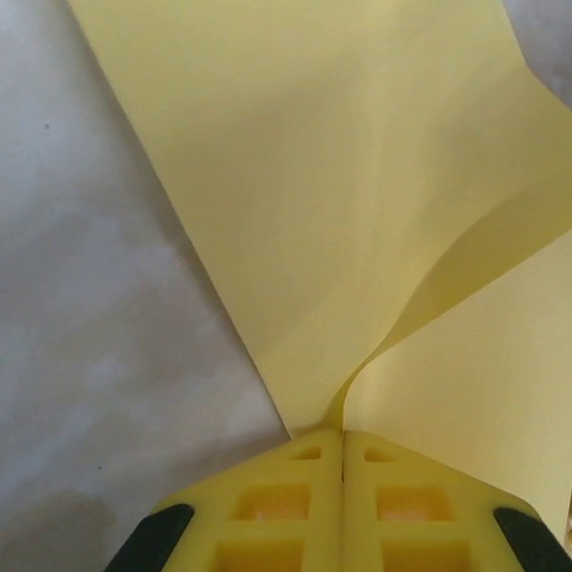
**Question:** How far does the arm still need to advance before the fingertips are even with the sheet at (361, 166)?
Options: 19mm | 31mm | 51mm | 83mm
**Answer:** 31mm

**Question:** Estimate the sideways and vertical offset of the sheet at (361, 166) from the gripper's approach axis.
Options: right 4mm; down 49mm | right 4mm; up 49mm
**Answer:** right 4mm; up 49mm

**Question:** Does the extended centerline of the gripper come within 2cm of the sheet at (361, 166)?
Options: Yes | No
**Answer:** No

